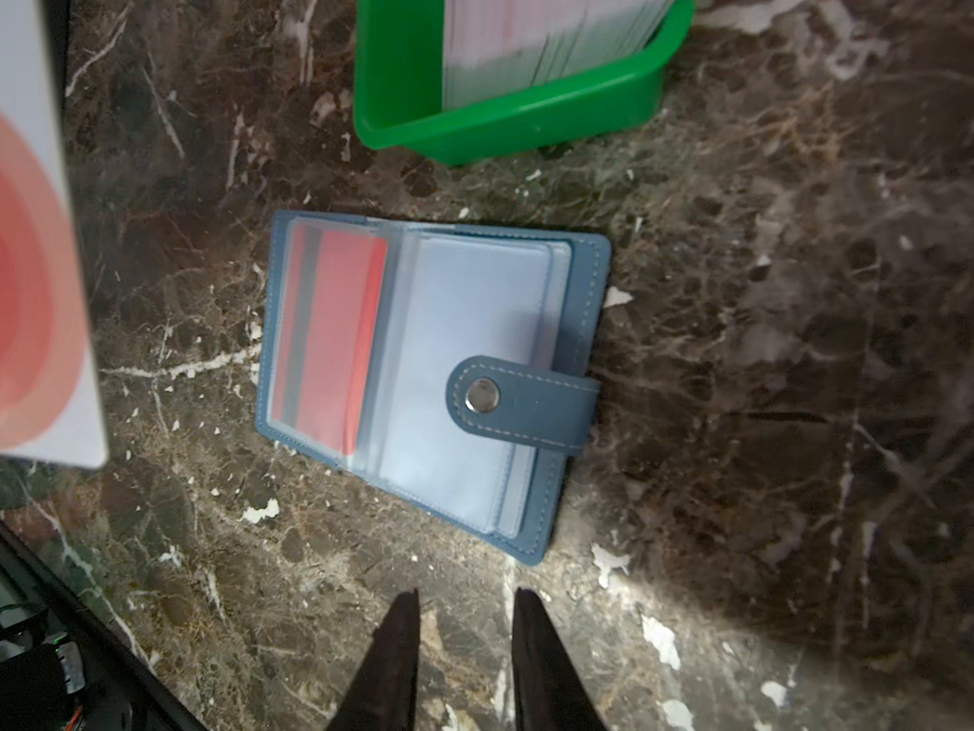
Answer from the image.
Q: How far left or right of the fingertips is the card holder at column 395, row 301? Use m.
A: Left by 0.027 m
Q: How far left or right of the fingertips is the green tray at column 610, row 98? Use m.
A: Right by 0.037 m
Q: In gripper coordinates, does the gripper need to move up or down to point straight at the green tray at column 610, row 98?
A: Up
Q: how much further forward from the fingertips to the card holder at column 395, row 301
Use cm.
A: 9.6 cm
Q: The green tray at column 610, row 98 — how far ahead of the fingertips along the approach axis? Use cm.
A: 5.9 cm
